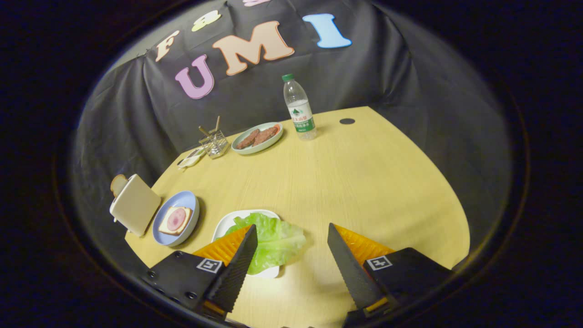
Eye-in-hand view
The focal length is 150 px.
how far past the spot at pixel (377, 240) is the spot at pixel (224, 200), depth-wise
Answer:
About 0.174 m.
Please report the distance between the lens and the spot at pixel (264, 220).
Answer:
About 0.227 m.
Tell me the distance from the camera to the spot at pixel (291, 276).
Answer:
About 0.169 m.
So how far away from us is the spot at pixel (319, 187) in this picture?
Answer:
About 0.305 m.
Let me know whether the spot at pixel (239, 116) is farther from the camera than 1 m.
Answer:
No.
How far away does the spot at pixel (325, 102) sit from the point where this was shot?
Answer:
About 0.689 m.
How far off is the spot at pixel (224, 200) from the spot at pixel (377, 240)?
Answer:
About 0.357 m.
